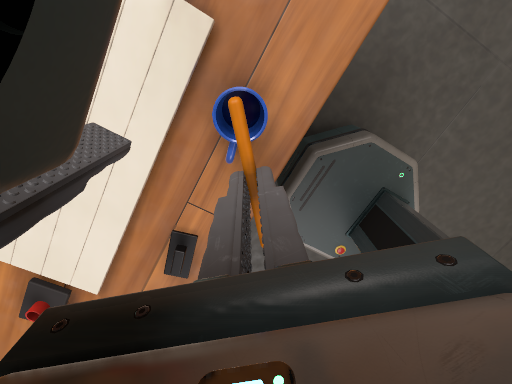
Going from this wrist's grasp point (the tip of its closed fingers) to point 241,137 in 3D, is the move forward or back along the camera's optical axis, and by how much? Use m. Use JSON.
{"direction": "back", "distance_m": 0.023}

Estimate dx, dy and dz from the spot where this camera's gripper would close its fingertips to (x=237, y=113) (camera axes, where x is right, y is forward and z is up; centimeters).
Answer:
(-1.0, -3.0, 4.6)

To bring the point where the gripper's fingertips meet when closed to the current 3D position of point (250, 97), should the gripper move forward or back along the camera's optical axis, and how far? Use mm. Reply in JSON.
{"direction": "forward", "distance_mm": 155}

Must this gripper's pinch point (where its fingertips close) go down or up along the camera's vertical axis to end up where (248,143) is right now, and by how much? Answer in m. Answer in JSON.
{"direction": "up", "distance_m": 0.028}

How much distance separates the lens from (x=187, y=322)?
6.6 centimetres

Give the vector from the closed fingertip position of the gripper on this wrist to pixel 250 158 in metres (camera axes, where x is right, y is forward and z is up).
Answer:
(-0.002, -0.015, 0.018)

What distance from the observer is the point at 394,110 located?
3.896 feet

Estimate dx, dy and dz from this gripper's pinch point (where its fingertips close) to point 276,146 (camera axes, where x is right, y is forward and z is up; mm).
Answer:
(33, 189, 62)

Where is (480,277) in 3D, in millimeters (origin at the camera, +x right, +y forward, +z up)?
(53, 62, -20)

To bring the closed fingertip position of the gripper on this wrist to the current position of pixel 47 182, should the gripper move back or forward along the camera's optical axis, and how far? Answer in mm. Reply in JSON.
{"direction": "back", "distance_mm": 115}

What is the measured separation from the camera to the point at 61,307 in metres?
0.081

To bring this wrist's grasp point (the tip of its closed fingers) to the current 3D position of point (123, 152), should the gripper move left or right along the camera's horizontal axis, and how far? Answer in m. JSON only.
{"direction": "left", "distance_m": 0.074}

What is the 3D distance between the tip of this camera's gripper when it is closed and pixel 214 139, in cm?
20.4

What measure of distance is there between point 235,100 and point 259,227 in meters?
0.103

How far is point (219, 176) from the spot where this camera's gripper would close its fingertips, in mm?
214

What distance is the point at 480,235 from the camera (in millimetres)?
1476

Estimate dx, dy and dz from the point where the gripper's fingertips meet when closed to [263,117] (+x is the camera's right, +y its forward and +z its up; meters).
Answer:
(0.012, 0.117, 0.085)

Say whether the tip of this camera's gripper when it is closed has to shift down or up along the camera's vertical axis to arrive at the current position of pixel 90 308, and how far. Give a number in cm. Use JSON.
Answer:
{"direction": "down", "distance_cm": 4.2}
